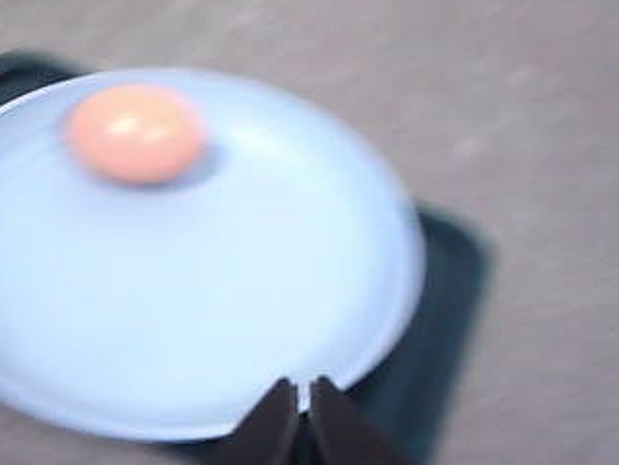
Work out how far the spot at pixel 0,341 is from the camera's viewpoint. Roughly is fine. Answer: About 319 mm from the camera.
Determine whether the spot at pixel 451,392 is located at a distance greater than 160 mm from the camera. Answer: Yes
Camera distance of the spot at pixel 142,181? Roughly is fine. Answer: Estimated at 379 mm.
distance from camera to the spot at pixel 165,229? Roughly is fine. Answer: It's 377 mm away.
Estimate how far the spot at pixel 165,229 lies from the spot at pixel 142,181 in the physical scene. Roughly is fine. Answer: About 24 mm apart.
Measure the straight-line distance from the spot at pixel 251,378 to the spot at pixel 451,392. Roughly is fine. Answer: Looks like 80 mm.
